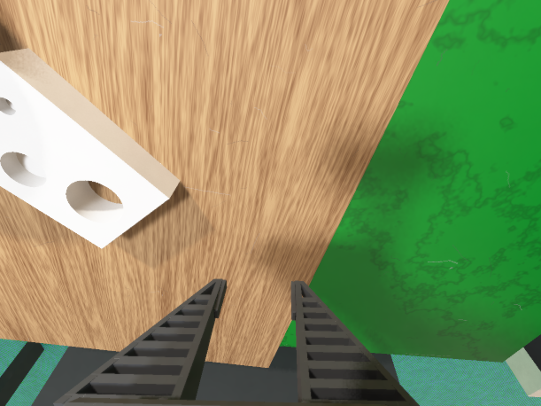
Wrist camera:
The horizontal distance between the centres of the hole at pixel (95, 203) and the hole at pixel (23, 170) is 39 millimetres.
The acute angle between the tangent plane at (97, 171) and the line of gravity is 90 degrees.
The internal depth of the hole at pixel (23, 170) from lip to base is 11 millimetres.
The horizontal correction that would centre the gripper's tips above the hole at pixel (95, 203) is 106 millimetres.
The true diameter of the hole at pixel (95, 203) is 34 millimetres.
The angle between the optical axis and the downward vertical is 37 degrees.
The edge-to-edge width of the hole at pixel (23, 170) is 23 millimetres.
